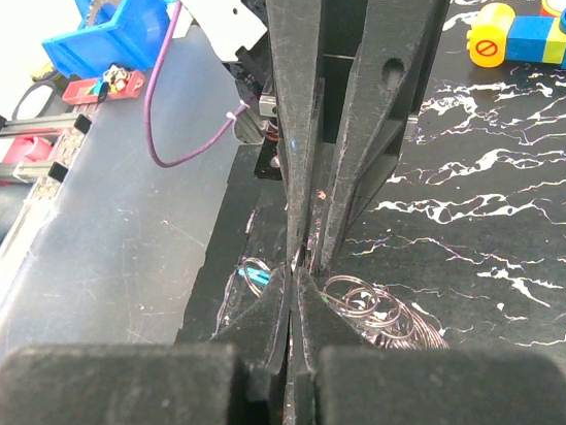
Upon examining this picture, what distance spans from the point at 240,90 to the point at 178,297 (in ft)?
0.889

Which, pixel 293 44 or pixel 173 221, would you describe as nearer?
pixel 293 44

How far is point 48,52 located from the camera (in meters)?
0.827

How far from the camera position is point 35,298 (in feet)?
2.118

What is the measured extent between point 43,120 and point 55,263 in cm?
35.4

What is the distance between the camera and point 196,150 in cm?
63.7

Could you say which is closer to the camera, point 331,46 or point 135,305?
point 331,46

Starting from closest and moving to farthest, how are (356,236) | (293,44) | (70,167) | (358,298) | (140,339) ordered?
(293,44), (358,298), (356,236), (140,339), (70,167)

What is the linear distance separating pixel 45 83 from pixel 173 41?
127.8cm

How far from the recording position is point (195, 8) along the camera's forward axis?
414 millimetres

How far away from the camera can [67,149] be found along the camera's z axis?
0.798 m

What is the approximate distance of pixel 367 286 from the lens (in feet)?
1.387

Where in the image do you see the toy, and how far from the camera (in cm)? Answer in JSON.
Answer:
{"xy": [528, 33], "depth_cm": 42.2}

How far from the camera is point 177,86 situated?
0.740 meters

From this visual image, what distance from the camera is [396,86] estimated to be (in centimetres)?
14.2

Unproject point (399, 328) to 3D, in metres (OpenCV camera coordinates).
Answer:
(0.114, 0.114, 0.389)

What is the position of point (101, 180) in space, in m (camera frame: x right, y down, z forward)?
(-0.315, -0.056, 0.713)

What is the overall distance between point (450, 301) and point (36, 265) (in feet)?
2.127
